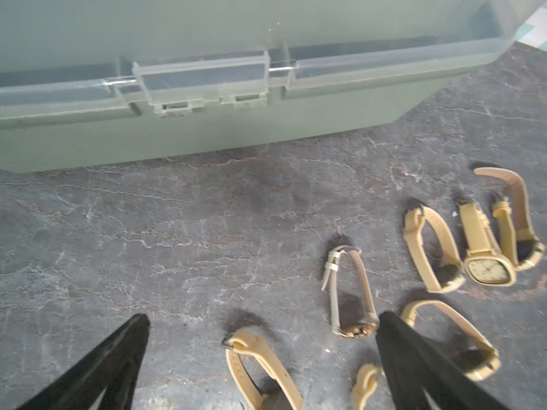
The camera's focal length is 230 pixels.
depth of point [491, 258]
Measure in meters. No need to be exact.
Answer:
0.23 m
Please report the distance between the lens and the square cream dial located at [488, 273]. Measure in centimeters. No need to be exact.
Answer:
24 cm
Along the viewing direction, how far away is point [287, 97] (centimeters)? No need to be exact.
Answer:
15 cm
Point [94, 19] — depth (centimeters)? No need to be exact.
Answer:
9 cm
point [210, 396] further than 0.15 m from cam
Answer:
Yes
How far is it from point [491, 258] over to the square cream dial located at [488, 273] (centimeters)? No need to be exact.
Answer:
2 cm
